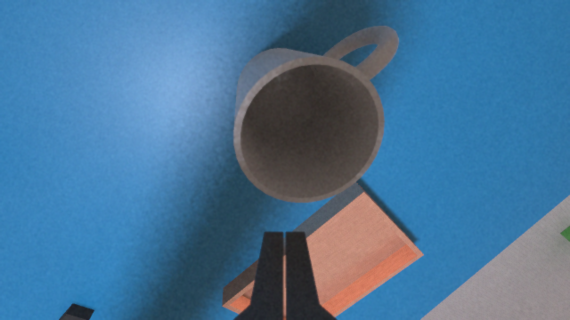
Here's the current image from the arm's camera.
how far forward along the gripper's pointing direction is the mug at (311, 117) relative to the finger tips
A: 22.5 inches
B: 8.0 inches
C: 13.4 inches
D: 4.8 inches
D

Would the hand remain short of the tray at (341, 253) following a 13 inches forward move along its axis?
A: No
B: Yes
A

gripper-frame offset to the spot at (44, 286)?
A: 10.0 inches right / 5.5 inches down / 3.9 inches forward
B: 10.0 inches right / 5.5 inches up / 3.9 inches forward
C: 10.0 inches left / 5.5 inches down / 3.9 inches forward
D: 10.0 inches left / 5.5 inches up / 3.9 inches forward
C

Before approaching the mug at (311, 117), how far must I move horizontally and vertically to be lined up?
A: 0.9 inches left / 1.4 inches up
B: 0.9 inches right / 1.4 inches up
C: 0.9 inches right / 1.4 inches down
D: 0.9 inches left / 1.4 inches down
B

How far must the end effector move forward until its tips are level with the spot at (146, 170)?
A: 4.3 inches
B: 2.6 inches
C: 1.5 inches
A

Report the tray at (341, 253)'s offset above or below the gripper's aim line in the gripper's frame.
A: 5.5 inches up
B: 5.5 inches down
B

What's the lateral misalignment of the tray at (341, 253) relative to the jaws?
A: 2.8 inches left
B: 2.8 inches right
B

